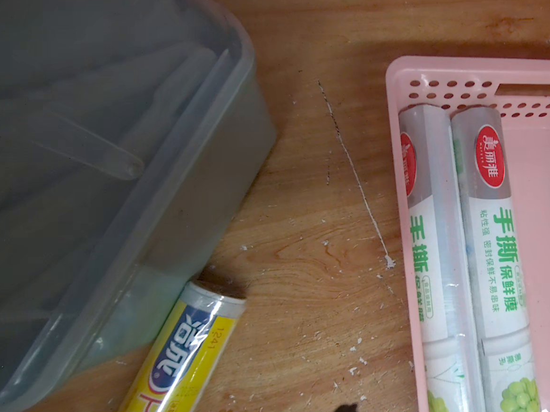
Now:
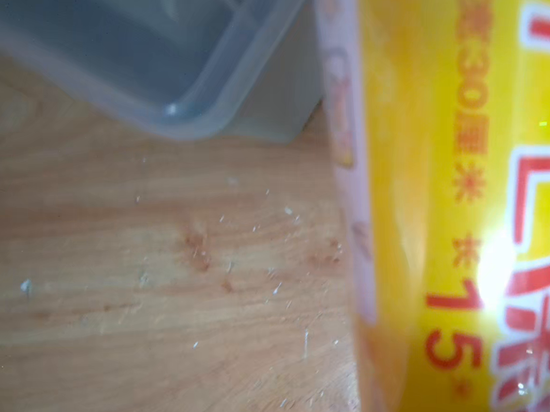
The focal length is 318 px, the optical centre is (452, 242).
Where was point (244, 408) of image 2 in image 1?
out of view
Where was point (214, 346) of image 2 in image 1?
out of view
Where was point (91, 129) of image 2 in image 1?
out of view
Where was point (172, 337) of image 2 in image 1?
out of view
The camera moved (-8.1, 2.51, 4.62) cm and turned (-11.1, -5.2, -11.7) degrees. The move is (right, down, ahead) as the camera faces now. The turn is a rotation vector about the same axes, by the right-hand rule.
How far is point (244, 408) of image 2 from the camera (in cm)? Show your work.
Same point in image 1: out of view, so can't triangulate
Depth by eye ≈ 23.2 cm
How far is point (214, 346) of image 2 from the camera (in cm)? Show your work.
Same point in image 1: out of view, so can't triangulate
Depth by eye ≈ 22.6 cm
